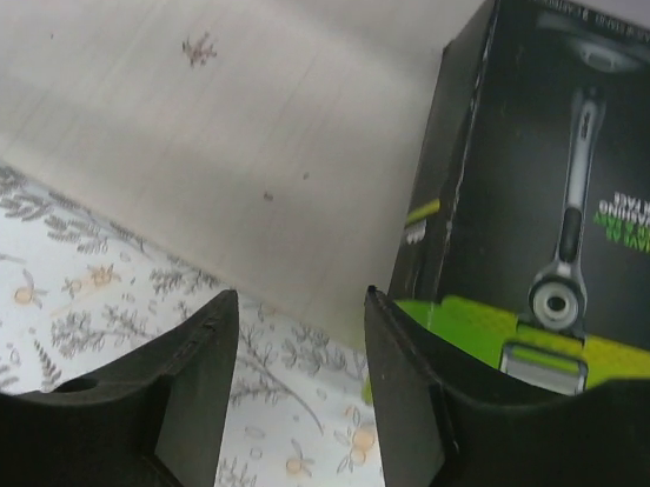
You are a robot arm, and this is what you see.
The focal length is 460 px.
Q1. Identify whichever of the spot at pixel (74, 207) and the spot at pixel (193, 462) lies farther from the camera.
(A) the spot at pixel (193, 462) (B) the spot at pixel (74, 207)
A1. B

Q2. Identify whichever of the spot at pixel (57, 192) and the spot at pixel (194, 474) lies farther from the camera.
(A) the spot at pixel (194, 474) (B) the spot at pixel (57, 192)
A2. B

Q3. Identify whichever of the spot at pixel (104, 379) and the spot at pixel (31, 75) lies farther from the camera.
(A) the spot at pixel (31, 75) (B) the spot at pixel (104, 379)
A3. A

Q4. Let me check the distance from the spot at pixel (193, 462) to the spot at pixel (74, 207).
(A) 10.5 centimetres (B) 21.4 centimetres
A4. B

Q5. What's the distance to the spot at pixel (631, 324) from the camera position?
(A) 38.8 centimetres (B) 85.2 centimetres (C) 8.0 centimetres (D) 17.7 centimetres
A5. D

